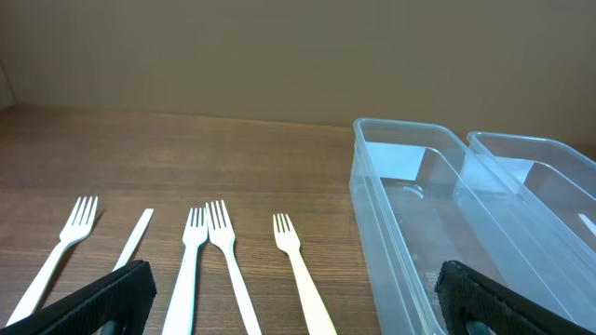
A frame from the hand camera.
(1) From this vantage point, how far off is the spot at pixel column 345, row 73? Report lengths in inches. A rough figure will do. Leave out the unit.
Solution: 23
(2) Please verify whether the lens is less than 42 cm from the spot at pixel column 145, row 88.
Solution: nope
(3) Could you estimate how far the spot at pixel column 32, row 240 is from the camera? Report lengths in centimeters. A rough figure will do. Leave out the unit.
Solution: 31
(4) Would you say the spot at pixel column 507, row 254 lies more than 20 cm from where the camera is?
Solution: yep
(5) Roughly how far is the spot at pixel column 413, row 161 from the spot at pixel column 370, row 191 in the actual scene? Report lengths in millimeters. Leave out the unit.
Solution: 165
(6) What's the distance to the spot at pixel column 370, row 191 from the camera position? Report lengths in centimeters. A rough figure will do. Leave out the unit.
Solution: 31
